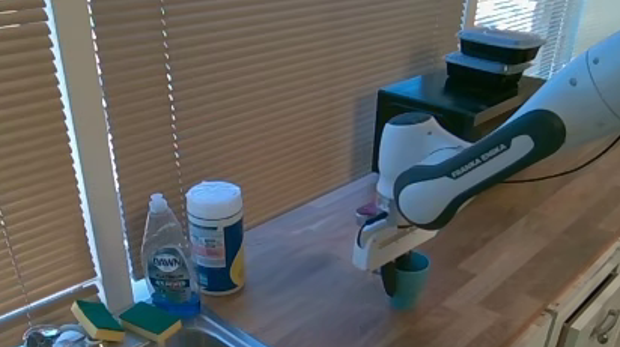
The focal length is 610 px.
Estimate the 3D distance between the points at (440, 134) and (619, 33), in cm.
27.6
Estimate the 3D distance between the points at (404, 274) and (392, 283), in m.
0.034
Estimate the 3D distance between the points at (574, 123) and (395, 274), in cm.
43.7
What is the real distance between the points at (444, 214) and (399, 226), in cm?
18.0
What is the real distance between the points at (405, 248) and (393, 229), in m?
0.066
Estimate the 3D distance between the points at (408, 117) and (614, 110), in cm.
30.5
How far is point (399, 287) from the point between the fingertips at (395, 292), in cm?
1.2
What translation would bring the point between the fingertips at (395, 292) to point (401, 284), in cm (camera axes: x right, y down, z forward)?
1.0, -1.5, -0.6
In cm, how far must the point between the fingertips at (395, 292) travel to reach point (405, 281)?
2.9
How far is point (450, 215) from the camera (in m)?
0.859
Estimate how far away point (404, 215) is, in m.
0.893
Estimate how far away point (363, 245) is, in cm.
101.7
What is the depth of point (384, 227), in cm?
101.8
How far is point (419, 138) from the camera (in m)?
0.935
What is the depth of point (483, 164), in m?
0.797
